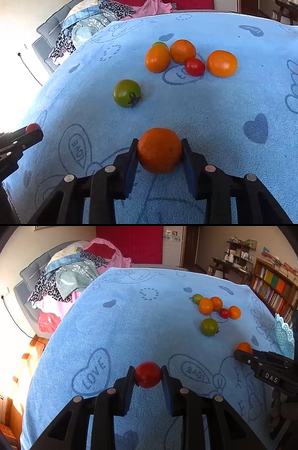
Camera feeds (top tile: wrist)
Prompt: Does a 5 cm opening suffice to grasp the small red tomato at pixel 194,66 across its width? (yes/no)
Response: yes

Prompt: Tell me how far it is between the small red tomato at pixel 194,66 and the orange at pixel 160,151. Answer in cm. Just the number.
Response: 12.2

Prompt: If I'm looking through this camera, how far away is the orange at pixel 160,151, in cm? Just the number.
Response: 9.7

Prompt: How much distance separates the camera from the green tomato at pixel 127,93, in cm? Just the number.
Response: 15.5

